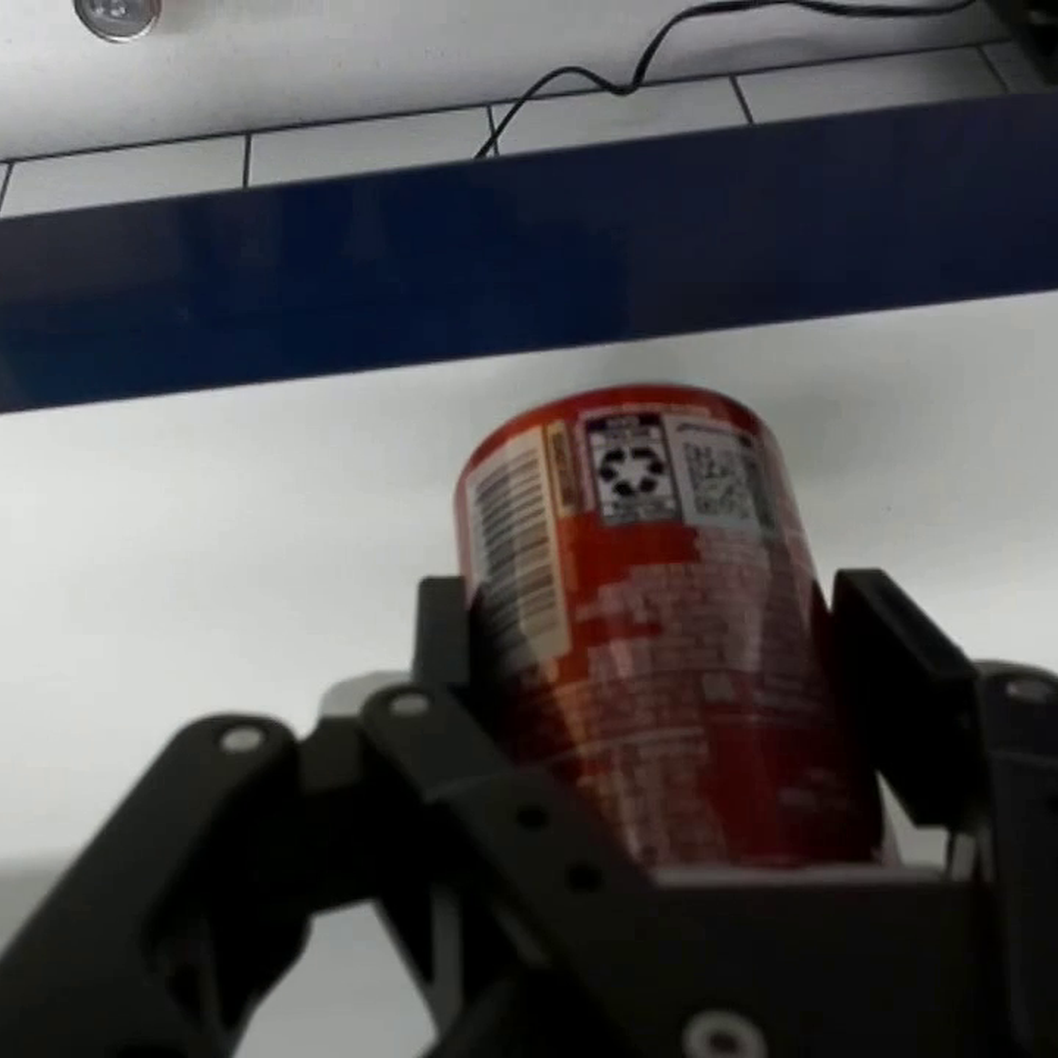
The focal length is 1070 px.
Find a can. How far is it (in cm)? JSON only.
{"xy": [638, 572], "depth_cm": 14.5}
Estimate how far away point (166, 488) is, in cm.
25.8
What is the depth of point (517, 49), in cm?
85.9
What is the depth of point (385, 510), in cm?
26.9
